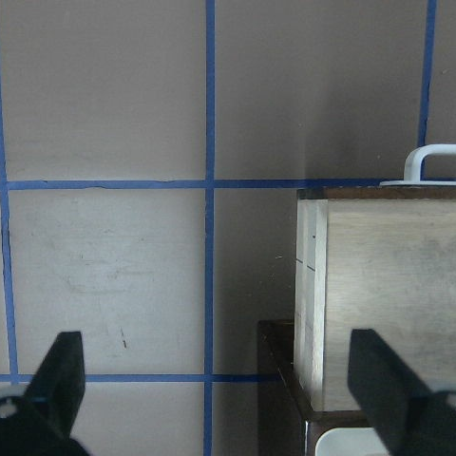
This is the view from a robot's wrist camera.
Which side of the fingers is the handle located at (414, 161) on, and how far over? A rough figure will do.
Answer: 17 cm right
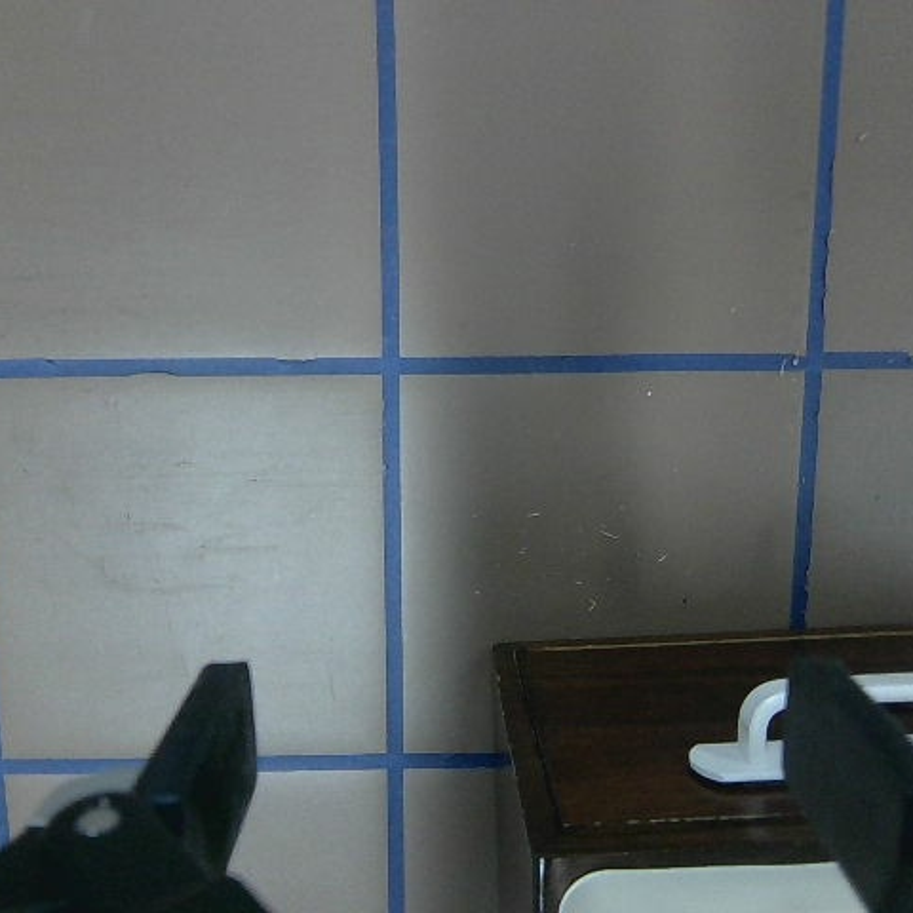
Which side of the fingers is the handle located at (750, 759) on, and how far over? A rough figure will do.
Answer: 10 cm right
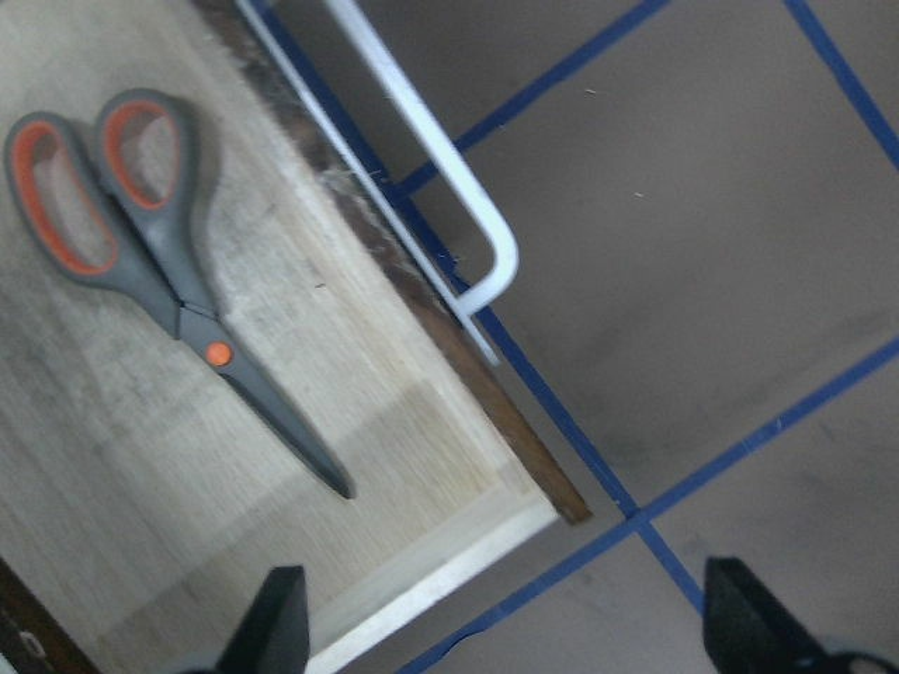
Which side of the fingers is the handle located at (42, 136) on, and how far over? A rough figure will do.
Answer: 18 cm left
